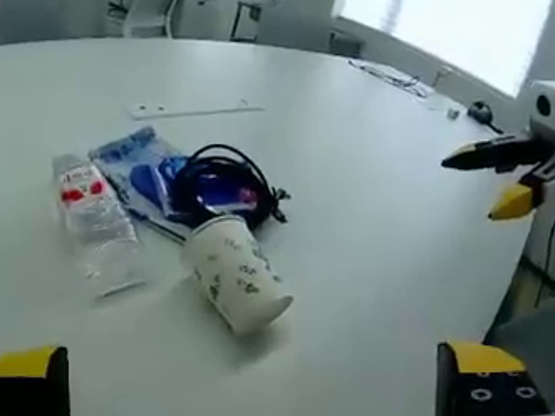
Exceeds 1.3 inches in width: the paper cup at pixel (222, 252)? yes
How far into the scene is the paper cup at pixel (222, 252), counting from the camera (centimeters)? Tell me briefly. The distance between the lens and the paper cup at pixel (222, 252) is 26.9 centimeters.
